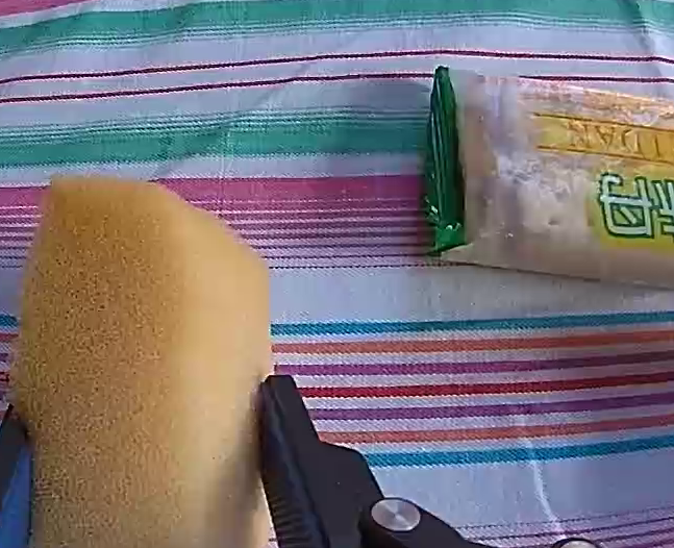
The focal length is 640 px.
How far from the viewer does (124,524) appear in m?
0.086

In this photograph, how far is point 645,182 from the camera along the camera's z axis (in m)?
0.141

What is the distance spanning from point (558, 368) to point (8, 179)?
156mm

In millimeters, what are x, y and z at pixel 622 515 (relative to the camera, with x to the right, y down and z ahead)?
(71, 56, 134)

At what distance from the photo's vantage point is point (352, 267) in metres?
0.156

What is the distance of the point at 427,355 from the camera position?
148mm

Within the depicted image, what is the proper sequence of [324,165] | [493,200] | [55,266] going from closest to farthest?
[55,266] < [493,200] < [324,165]

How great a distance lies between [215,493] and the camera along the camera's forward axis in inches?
3.72

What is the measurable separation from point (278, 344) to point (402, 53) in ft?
0.295

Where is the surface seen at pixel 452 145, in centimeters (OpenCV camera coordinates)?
(2.9, -3.1, 15.5)

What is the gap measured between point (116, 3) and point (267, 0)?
0.050m

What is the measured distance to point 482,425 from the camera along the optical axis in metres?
0.143

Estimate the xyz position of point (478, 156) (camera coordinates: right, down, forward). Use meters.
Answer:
(0.034, -0.026, 0.146)

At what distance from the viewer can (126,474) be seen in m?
0.087

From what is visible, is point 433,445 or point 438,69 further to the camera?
point 438,69

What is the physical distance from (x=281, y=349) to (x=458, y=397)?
43 mm

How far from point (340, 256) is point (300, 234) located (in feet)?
0.037

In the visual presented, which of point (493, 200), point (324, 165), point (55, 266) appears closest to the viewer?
point (55, 266)

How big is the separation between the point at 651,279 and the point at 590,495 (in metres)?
0.051

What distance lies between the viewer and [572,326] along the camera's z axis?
0.150 metres

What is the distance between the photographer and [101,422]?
8.8 centimetres

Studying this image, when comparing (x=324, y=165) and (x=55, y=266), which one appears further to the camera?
(x=324, y=165)

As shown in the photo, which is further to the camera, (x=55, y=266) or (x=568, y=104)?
(x=568, y=104)
